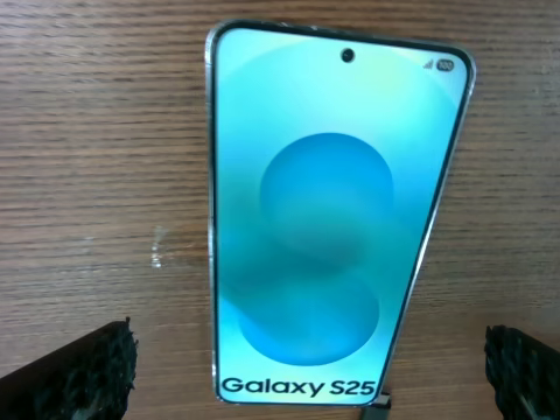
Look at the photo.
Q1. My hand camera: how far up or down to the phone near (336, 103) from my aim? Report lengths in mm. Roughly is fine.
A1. up by 53 mm

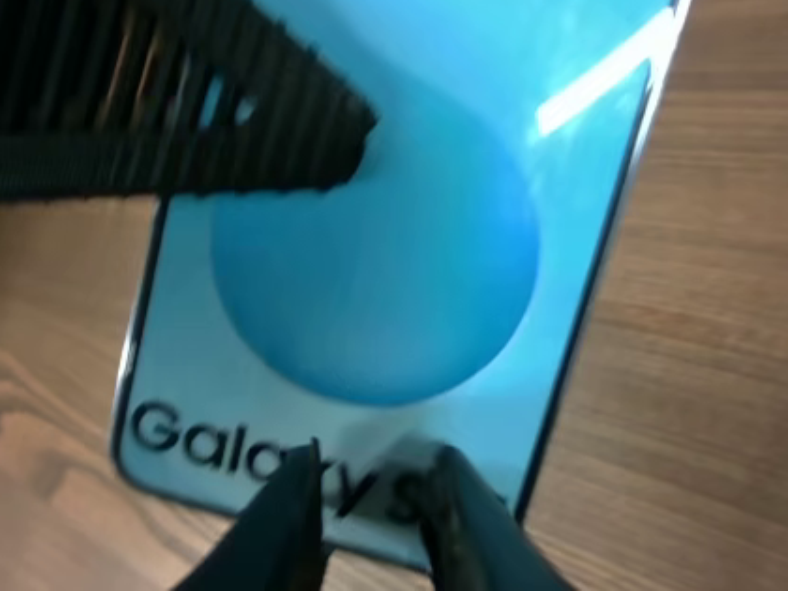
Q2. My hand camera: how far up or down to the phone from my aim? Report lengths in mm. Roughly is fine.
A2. up by 23 mm

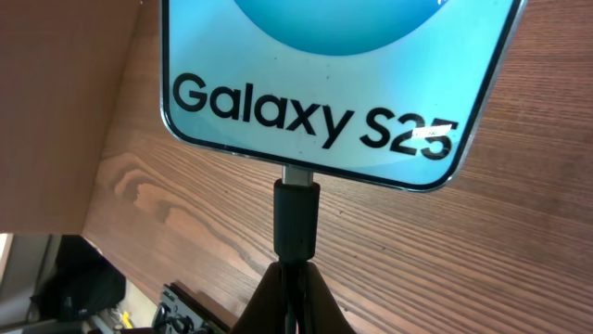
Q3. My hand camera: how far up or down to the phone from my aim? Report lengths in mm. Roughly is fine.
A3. up by 60 mm

